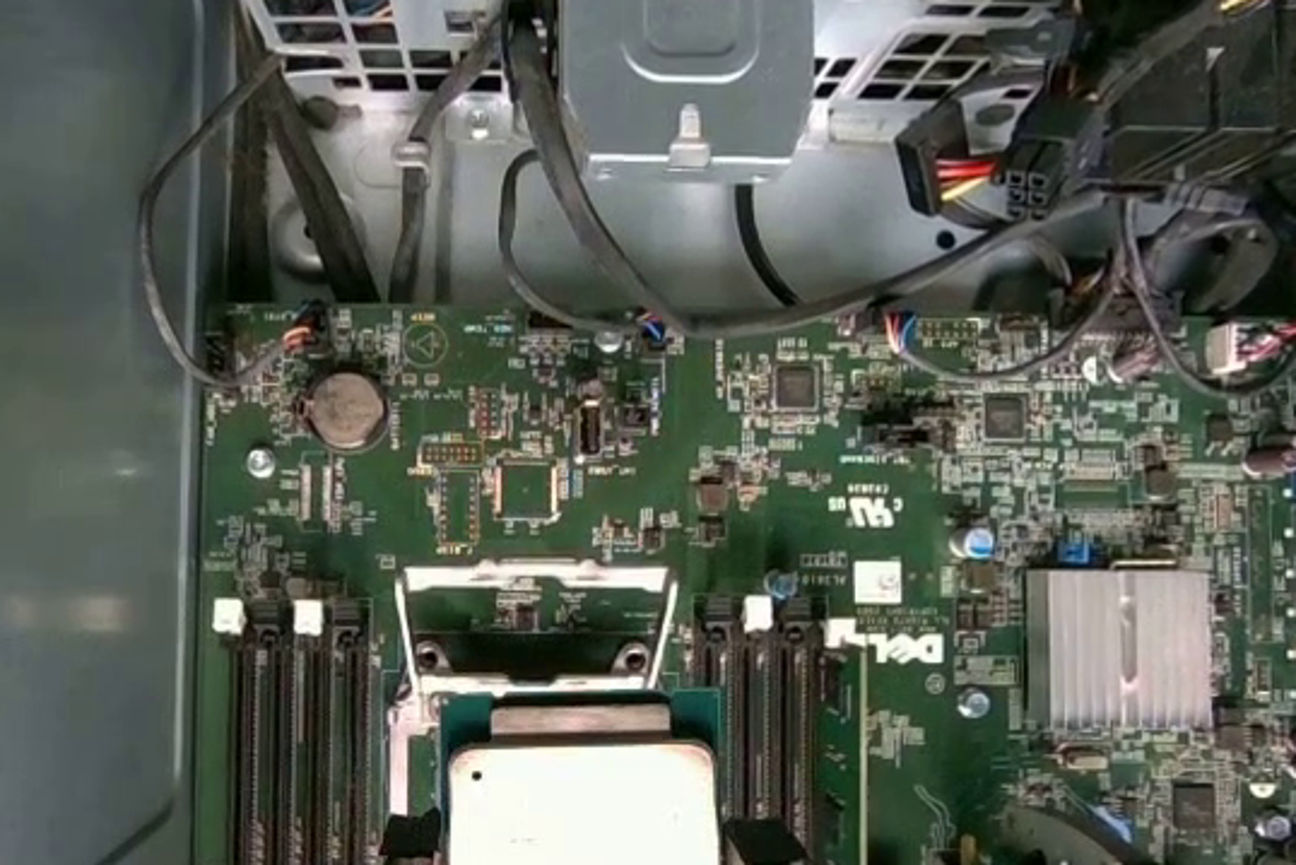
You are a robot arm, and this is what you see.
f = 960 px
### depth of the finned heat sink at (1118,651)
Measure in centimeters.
I'd say 24.8 cm.

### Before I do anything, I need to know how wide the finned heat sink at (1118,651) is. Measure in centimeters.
About 4.8 cm.

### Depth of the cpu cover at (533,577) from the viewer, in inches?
It's roughly 10.2 in from the lens.

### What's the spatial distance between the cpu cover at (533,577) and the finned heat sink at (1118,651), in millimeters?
Best guess: 156 mm.

